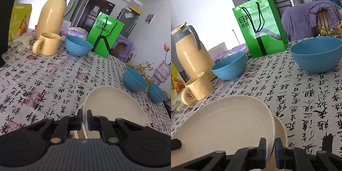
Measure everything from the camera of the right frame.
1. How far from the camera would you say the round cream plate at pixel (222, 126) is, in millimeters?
227 mm
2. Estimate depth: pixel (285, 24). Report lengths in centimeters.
116.8 cm
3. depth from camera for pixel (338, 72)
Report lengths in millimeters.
331 mm
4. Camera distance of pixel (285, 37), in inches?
25.9 in
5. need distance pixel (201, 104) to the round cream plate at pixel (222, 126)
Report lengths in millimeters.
295 mm
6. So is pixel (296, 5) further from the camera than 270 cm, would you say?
No
